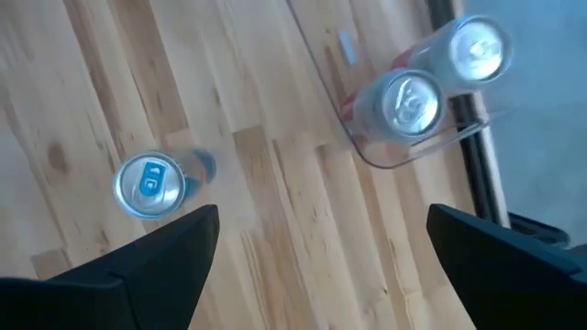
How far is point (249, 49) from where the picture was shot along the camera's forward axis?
348 millimetres

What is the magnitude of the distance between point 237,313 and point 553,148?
156.5 centimetres

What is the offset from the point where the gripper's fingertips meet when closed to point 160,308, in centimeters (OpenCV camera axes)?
(-4.3, 1.5, -3.9)

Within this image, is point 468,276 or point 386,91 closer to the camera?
point 468,276

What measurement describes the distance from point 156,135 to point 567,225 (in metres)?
1.760

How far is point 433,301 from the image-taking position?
15.68 inches

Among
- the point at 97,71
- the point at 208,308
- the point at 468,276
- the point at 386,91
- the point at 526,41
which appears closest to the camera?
the point at 468,276

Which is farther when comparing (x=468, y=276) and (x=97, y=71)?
(x=97, y=71)

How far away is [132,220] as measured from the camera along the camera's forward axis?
1.150 ft

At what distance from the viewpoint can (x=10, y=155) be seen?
0.331 meters

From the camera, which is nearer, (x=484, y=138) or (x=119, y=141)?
(x=119, y=141)

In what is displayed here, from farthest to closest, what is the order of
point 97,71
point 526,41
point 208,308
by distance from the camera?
1. point 526,41
2. point 208,308
3. point 97,71

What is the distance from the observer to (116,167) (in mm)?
344

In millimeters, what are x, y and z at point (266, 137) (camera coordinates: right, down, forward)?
(-39, -34, 358)

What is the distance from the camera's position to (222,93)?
349 millimetres

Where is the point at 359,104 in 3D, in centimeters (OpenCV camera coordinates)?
(5.7, -5.8, 28.1)

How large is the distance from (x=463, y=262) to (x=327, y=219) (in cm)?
29.1

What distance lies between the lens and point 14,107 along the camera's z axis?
0.327 m

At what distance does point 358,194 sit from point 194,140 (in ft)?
0.687

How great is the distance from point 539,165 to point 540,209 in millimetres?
202

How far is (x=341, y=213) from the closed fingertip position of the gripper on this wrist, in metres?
0.273

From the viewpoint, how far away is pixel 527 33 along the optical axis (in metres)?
1.265

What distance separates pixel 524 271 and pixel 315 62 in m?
0.326

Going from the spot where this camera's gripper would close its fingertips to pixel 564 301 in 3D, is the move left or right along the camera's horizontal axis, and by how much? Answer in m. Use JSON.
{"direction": "right", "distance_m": 0.042}

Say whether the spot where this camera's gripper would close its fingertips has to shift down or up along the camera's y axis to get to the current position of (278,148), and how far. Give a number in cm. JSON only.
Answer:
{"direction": "up", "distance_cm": 4.0}

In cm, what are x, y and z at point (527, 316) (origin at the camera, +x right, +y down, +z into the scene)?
(5.1, 3.4, 6.6)

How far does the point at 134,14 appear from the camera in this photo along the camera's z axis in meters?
0.332
